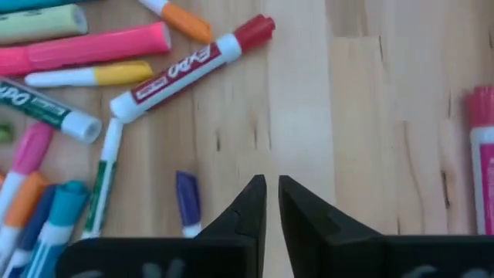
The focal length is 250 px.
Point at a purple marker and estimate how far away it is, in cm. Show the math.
Location: (187, 202)
Edge pixels: (178, 204), (199, 202)
Apparent size = √((199 - 178)² + (204 - 202)²) = 21 px
Real size ≈ 1.4 cm
Depth = focal length · real size / apparent size = 250 · 1.4 / 21 = 16.7 cm
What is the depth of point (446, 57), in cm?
18.0
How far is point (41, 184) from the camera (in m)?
0.170
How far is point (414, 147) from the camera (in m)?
0.179
